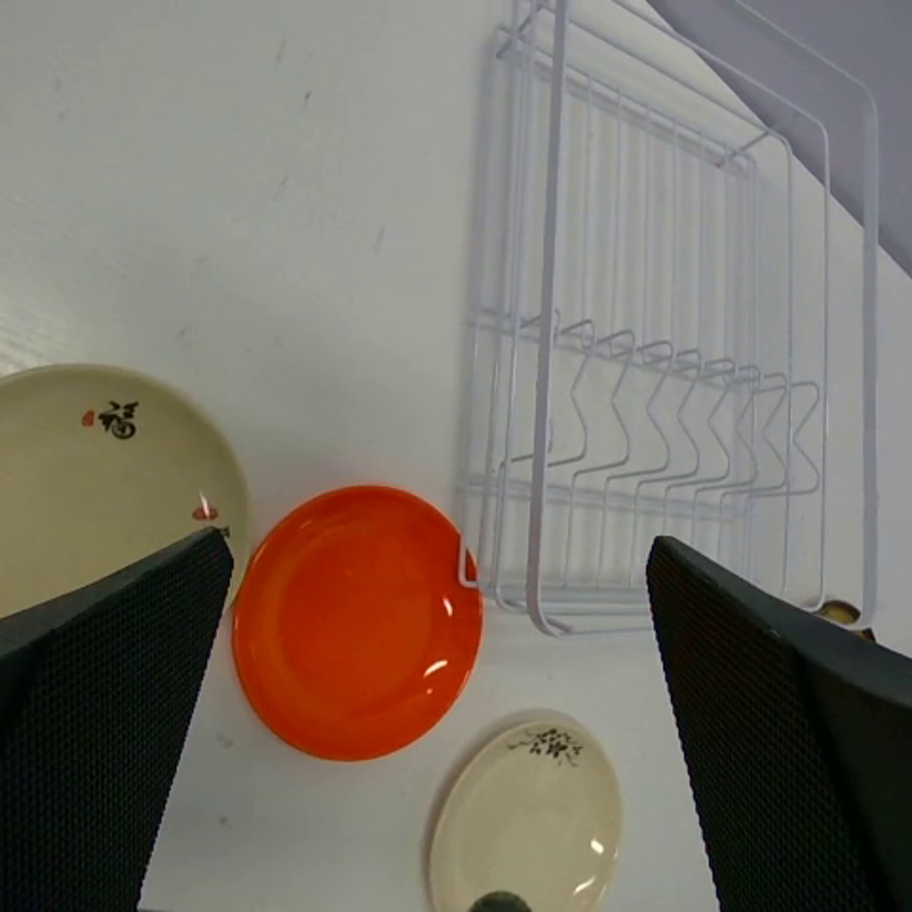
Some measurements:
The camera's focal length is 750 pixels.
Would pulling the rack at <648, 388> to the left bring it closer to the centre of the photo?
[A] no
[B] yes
B

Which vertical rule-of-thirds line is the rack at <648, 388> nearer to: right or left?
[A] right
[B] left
A

